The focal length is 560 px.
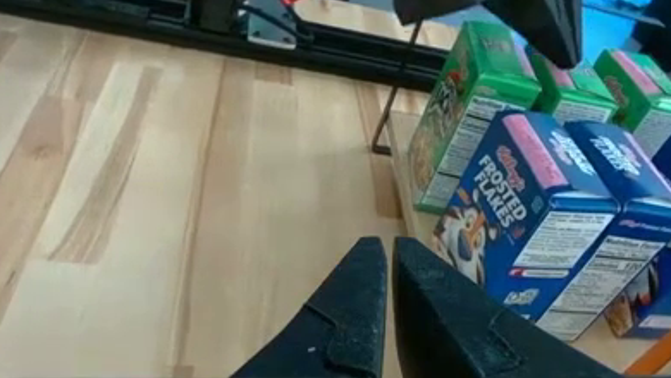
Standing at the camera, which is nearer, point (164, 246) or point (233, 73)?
point (164, 246)

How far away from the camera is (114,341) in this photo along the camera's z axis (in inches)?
13.06

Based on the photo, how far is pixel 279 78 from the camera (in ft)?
1.89

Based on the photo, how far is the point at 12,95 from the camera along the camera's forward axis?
18.00 inches

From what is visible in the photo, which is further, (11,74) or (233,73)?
(233,73)

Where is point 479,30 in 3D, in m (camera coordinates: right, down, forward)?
(0.096, -0.107, 0.369)

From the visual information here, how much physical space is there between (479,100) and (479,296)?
0.28 meters

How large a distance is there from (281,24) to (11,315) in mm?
377

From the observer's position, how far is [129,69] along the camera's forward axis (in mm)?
521

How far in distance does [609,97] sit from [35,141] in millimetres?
412

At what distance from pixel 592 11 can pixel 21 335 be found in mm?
3674

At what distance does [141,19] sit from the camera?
550 millimetres

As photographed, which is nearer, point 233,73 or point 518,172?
point 518,172

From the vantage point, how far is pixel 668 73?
10.218 ft

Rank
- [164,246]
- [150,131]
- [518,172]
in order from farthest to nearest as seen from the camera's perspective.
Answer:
1. [150,131]
2. [164,246]
3. [518,172]

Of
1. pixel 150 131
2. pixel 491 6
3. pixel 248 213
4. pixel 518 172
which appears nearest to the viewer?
pixel 518 172

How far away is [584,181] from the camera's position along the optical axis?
0.875ft

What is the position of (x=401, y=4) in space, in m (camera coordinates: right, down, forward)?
(0.035, -0.097, 0.288)

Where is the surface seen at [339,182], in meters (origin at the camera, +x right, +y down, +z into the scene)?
(0.004, -0.006, 0.481)

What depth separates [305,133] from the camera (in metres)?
0.52

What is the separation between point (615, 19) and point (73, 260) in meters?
3.70

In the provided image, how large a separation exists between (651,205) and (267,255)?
9.75 inches

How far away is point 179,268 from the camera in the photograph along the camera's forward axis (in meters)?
0.38
